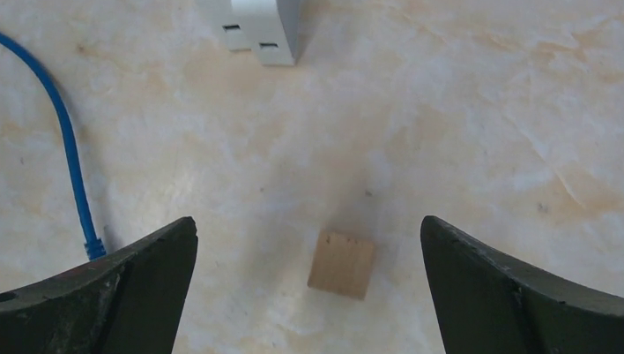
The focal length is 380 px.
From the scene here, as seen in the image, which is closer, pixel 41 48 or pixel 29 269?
pixel 29 269

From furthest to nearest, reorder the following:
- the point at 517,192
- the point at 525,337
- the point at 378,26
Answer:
the point at 378,26 → the point at 517,192 → the point at 525,337

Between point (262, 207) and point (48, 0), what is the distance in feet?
0.69

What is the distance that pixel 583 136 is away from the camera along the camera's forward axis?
0.22 meters

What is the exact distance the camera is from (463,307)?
4.18 inches

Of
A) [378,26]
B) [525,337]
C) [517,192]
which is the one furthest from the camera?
[378,26]

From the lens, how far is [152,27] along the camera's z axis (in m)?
0.25

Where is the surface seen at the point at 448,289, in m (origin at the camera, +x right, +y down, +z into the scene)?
(0.042, 0.035, 0.118)

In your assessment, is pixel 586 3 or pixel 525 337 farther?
pixel 586 3

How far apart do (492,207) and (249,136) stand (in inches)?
5.94

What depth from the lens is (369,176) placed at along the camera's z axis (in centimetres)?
22.8

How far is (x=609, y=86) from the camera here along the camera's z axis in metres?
0.22

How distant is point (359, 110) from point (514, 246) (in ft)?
0.39

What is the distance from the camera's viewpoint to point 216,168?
23.7 centimetres

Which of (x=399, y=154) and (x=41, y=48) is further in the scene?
(x=41, y=48)

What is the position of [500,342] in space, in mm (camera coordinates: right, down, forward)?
(42, 37, 85)

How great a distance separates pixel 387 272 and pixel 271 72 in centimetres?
14.2

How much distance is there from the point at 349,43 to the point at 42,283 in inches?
8.21

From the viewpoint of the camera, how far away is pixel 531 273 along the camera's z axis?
0.298 ft

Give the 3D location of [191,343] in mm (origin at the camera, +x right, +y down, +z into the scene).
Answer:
(-70, 97, 224)

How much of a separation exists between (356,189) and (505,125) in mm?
97

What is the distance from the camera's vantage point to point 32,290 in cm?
7.9

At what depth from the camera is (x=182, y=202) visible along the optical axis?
0.24 metres
